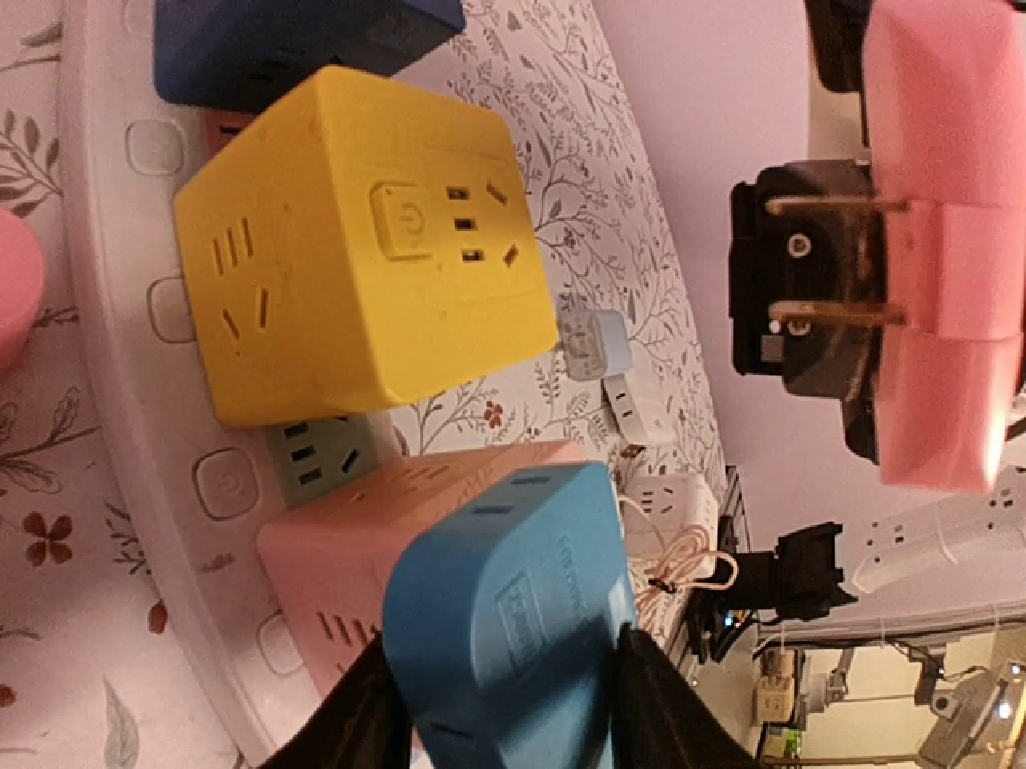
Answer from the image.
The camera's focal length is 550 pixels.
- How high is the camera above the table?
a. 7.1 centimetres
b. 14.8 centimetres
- b. 14.8 centimetres
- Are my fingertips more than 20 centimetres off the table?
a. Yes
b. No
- b. No
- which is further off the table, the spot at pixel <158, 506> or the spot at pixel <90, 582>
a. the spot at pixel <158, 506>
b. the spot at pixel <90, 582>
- a. the spot at pixel <158, 506>
